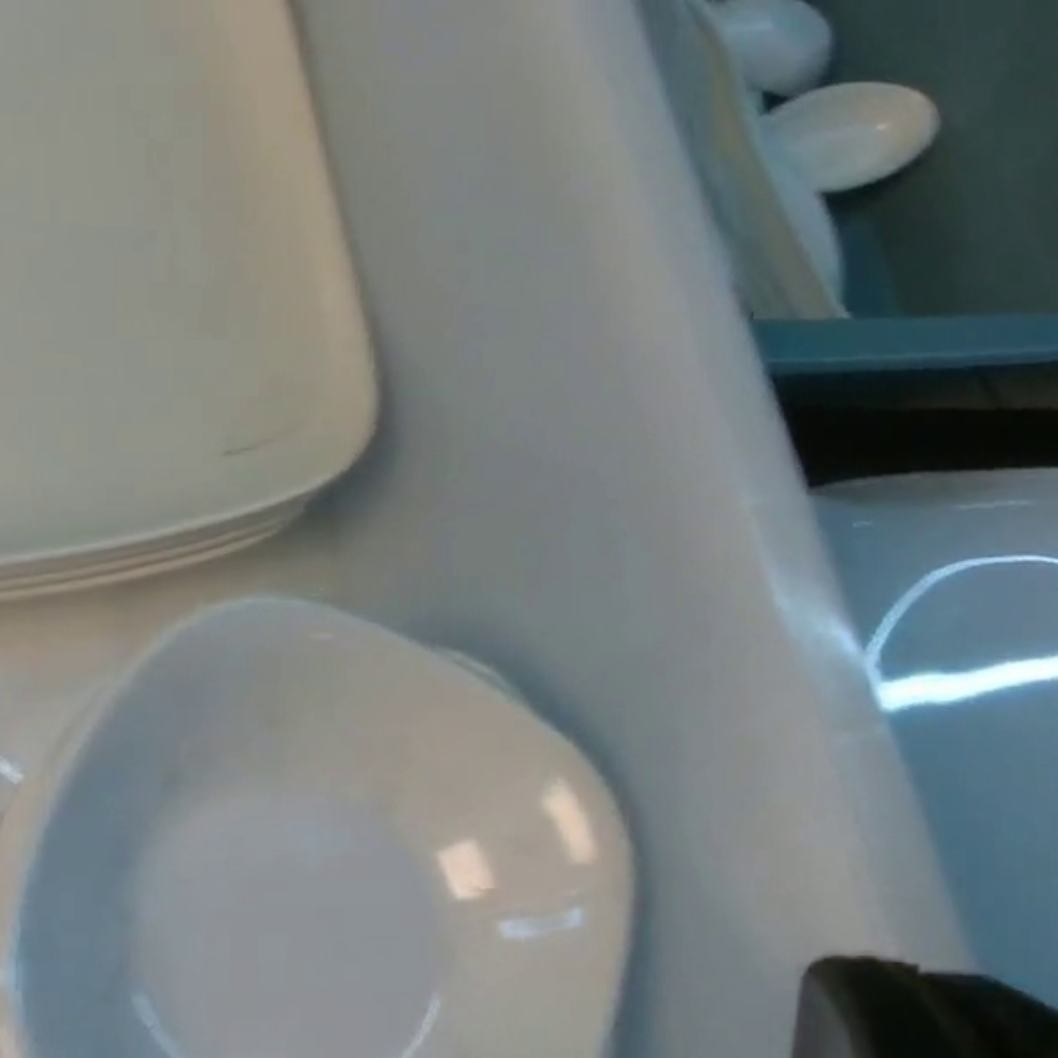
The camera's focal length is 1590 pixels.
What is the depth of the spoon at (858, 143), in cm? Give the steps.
True size ≈ 3.8 cm
Opposite edges: (839, 84), (871, 181)
Apparent size = √((871 − 839)² + (181 − 84)²) = 102 px
Depth = focal length × true size ÷ apparent size = 1590 × 3.8 ÷ 102 = 59.2 cm
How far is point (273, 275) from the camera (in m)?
0.42
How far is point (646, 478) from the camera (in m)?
0.34
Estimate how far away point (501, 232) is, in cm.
37.6
